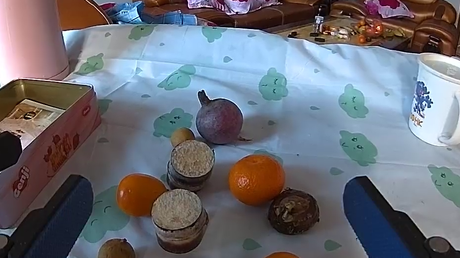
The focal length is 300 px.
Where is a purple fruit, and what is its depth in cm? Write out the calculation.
Location: (220, 119)
Edges: (196, 116), (243, 120)
Size in the image = sqrt((243 - 196)**2 + (120 - 116)**2) = 47 px
True size ~ 4.9 cm
Depth = focal length * true size / size in the image = 300 * 4.9 / 47 = 31.3 cm
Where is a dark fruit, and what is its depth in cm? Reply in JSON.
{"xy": [294, 212], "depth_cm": 21.3}
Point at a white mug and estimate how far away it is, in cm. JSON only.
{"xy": [448, 86], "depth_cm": 27.5}
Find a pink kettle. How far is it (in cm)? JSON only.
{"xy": [25, 37], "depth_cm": 41.0}
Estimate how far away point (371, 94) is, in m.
0.410
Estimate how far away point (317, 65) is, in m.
0.447
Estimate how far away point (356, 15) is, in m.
3.110
